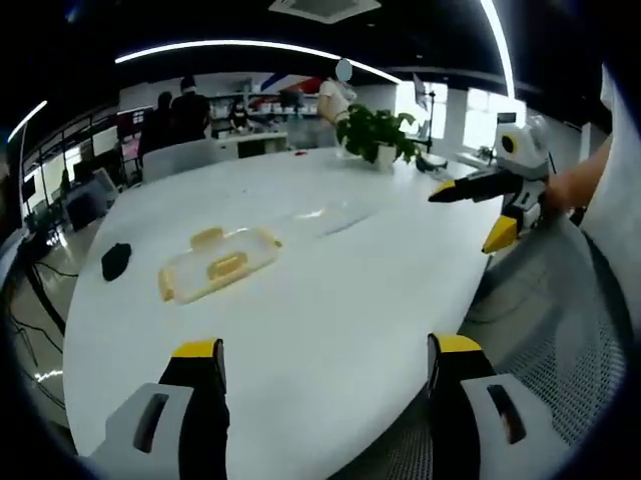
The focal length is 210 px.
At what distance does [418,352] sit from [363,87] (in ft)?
22.28

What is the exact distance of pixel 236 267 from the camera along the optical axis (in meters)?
0.26

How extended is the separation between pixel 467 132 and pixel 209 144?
5.46 meters

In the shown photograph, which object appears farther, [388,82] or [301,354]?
[388,82]

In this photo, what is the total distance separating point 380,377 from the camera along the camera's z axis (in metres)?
0.16

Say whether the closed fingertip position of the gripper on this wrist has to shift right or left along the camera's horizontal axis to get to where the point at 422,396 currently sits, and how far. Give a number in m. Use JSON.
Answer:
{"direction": "right", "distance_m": 0.091}

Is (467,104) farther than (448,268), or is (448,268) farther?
(467,104)

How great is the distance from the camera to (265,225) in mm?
400

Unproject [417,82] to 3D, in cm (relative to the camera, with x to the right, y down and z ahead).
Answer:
(93.7, -162.6, 157.7)

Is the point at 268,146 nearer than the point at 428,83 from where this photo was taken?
Yes

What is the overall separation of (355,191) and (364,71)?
6053 millimetres

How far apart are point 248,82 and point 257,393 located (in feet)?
17.06

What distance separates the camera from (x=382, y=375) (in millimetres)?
166

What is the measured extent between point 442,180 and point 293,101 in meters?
3.87

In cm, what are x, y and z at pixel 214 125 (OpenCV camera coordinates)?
(-231.7, -241.2, 352.1)

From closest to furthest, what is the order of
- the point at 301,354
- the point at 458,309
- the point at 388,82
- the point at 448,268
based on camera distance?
the point at 301,354, the point at 458,309, the point at 448,268, the point at 388,82

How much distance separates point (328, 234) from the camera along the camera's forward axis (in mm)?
383

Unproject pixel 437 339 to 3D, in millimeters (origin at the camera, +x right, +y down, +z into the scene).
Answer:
(56, 49, 88)

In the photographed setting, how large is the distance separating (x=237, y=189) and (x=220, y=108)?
434.6 centimetres

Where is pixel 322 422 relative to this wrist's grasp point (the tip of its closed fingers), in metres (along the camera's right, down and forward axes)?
(-0.001, 0.099, 0.002)

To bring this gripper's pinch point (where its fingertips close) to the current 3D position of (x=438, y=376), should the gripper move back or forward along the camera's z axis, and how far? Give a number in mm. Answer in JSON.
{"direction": "back", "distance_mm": 61}

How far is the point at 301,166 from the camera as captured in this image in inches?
33.95

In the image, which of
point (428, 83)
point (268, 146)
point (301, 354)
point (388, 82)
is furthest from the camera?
point (388, 82)

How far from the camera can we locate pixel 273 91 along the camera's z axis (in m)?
3.92

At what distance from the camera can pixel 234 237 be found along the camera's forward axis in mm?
353

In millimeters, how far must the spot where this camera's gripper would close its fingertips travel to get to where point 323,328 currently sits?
100

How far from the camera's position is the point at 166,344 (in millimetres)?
167
